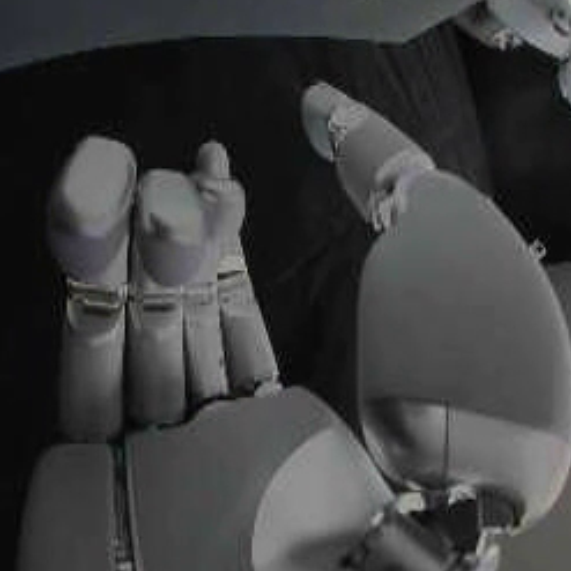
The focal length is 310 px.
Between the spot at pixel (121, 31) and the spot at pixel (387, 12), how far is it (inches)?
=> 19.0
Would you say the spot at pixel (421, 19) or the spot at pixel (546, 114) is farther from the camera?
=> spot at pixel (546, 114)
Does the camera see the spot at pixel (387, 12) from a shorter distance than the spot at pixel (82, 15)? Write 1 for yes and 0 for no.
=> 0
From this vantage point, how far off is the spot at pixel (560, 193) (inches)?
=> 77.0
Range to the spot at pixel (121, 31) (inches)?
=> 8.6
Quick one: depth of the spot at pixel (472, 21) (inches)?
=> 51.6
